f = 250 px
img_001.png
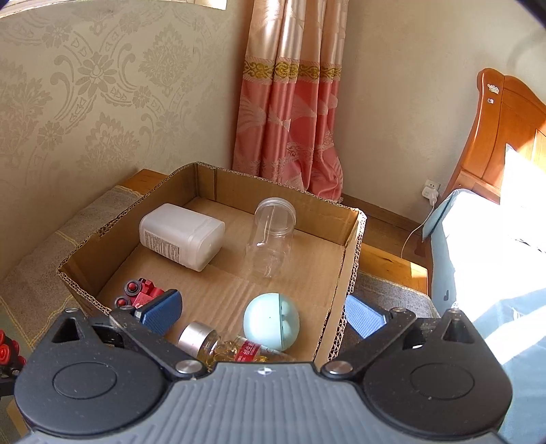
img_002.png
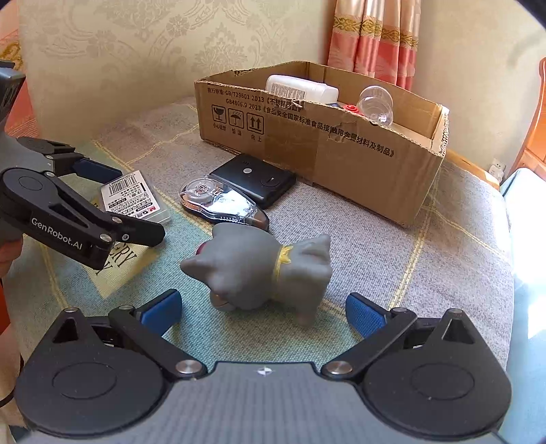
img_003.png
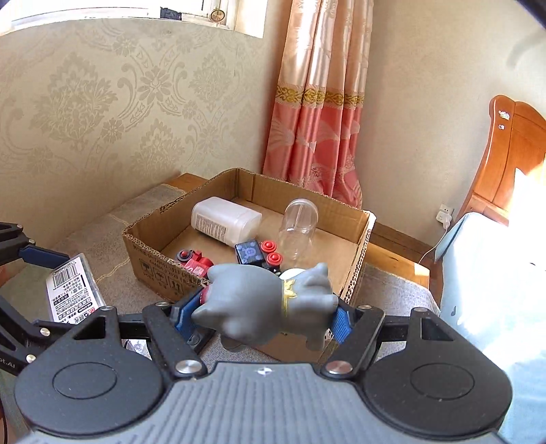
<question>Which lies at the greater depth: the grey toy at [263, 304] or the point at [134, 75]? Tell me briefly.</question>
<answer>It would be the point at [134, 75].</answer>
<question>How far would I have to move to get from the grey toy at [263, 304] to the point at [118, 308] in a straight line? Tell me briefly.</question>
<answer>24.6 centimeters or so.</answer>
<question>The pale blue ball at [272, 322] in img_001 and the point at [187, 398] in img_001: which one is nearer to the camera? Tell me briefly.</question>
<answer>Pretty sure it's the point at [187, 398] in img_001.</answer>
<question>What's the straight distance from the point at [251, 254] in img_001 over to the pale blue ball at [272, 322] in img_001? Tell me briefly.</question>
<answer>About 8.5 centimeters apart.</answer>
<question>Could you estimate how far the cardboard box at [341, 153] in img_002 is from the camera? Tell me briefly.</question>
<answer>Depth: 19.0 centimeters.</answer>
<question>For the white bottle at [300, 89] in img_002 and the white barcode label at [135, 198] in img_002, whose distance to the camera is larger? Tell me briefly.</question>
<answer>Looks like the white bottle.</answer>
